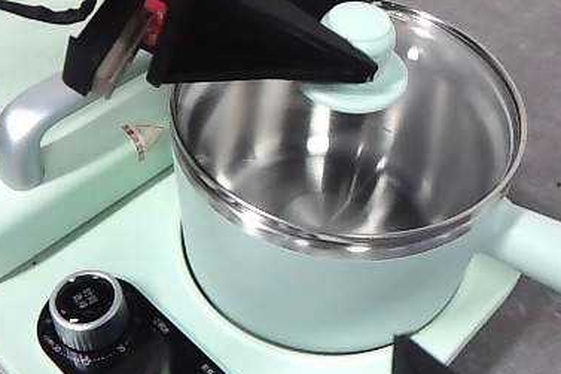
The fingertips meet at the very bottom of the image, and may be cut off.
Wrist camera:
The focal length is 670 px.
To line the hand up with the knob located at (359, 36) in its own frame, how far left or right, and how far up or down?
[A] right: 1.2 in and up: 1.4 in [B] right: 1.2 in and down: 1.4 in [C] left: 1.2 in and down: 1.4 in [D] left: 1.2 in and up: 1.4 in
[A] right: 1.2 in and up: 1.4 in
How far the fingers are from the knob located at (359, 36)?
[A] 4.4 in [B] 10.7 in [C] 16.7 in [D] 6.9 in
[D] 6.9 in
